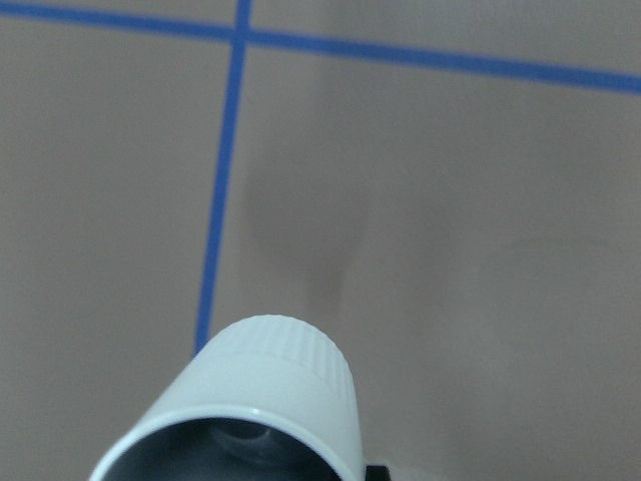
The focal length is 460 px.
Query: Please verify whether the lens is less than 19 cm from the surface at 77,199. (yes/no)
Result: No.
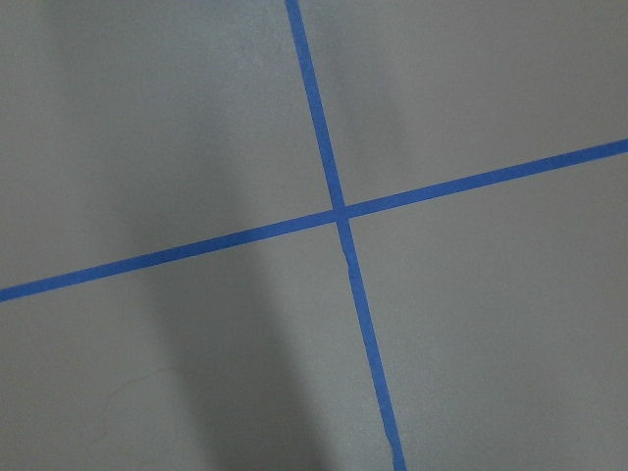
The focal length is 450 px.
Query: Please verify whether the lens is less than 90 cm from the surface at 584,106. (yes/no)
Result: Yes.
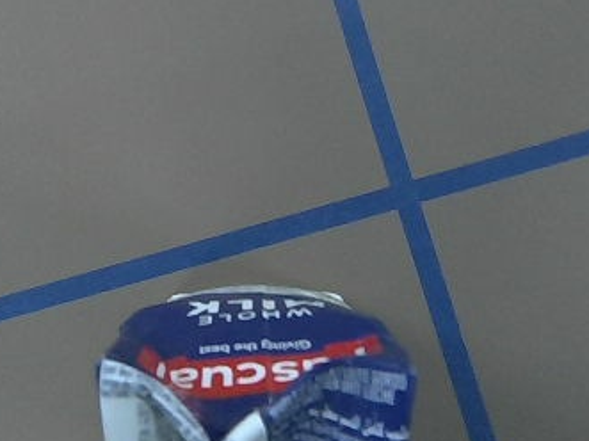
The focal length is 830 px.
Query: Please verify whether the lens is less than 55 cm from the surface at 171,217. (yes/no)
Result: Yes.
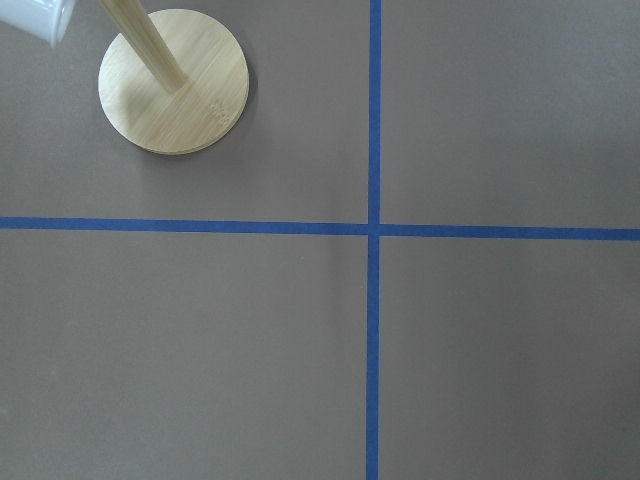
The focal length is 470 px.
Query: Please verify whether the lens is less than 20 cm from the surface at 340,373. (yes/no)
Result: No.
